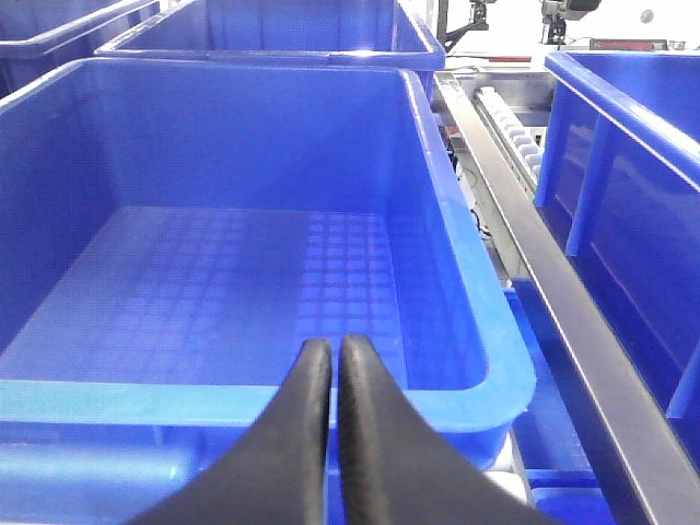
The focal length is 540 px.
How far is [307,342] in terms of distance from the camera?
0.365 feet

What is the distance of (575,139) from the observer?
0.510 metres

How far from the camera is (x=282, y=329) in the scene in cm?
43.3

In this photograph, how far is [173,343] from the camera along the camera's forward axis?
1.365ft

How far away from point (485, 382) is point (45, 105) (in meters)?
0.421

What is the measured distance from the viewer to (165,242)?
53.9 centimetres

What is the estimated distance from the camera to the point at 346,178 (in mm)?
570

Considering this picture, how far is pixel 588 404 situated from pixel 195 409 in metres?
0.254

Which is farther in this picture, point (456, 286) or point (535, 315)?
point (535, 315)

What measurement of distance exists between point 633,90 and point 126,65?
50.8cm

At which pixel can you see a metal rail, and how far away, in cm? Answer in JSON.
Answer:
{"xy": [569, 318], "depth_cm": 37.7}

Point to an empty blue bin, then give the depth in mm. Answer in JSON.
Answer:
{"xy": [252, 131], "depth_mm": 545}

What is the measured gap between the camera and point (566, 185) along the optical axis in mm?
537

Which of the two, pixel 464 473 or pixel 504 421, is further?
pixel 504 421

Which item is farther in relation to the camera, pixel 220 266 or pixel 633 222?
pixel 220 266

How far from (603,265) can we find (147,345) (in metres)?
0.373

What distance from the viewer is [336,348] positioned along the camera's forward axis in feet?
0.357

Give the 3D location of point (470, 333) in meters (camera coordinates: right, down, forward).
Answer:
(0.052, 0.037, 0.215)

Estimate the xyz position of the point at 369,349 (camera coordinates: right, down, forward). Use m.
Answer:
(0.006, 0.022, 0.108)
